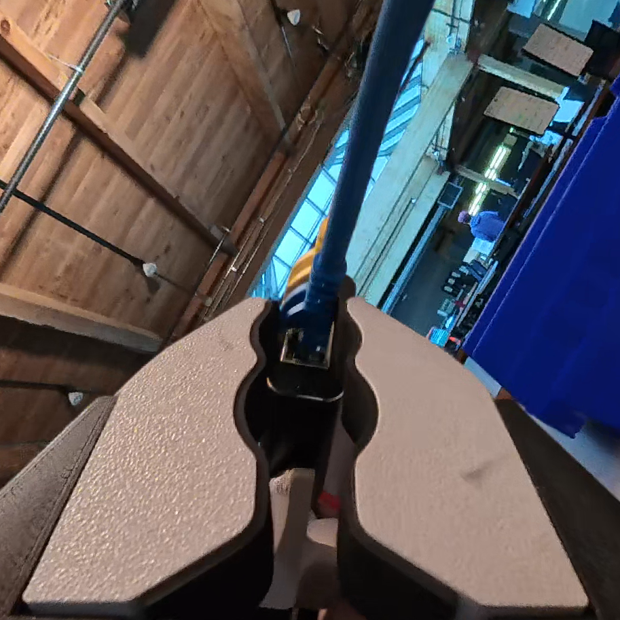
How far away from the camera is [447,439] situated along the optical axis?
0.279ft

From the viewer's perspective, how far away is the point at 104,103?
143.17 inches

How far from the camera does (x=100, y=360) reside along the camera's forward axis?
4.957m

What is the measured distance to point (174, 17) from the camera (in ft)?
12.653

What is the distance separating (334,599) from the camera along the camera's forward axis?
0.589ft

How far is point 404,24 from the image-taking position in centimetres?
8.6

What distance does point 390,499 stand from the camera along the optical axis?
7.5cm
